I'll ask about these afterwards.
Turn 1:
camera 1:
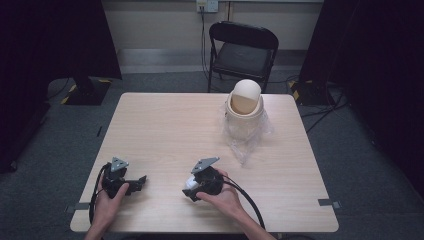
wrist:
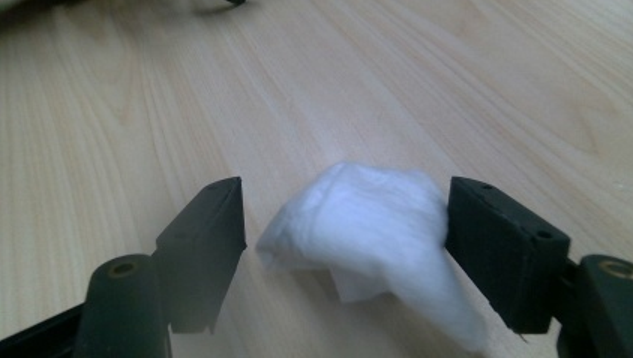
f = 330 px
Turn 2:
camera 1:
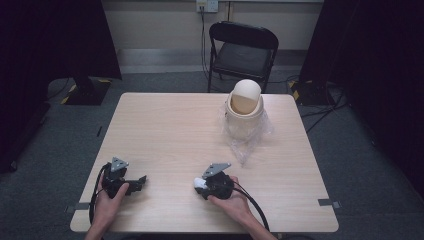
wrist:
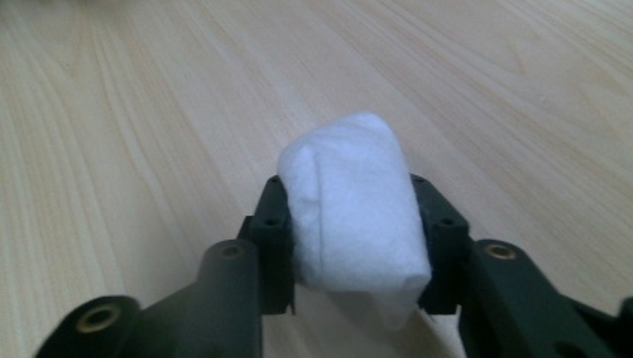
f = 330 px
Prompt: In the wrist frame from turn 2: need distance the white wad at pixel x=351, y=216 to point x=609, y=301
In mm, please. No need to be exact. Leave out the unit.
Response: 88

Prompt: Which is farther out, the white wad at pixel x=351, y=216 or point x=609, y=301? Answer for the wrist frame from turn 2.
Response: point x=609, y=301

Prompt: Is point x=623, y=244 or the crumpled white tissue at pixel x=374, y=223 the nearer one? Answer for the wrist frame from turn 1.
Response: crumpled white tissue at pixel x=374, y=223

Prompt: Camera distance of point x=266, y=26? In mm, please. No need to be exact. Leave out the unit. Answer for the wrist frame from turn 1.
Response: 188

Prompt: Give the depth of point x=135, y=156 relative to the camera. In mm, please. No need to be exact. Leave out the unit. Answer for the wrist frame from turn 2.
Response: 138

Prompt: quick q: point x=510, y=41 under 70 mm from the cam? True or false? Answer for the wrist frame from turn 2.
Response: false

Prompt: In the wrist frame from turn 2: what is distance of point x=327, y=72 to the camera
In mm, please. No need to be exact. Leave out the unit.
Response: 150

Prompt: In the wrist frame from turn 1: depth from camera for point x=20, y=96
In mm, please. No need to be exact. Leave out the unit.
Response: 184

